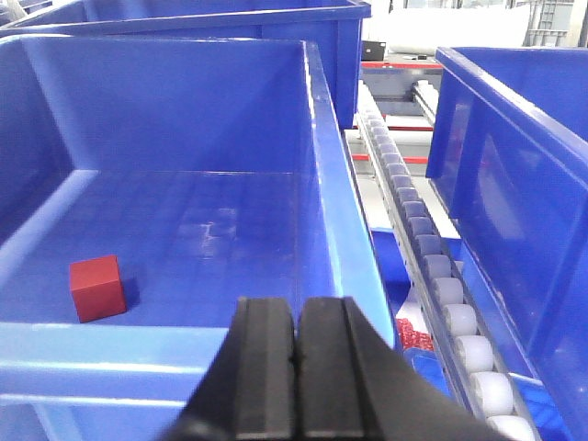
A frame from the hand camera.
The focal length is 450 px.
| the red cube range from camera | 34.9 centimetres |
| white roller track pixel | (x=441, y=286) |
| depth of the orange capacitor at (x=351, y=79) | can't see any orange capacitor |
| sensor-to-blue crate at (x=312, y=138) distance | 27.1 centimetres |
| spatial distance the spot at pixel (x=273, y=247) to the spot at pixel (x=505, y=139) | 23.2 centimetres |
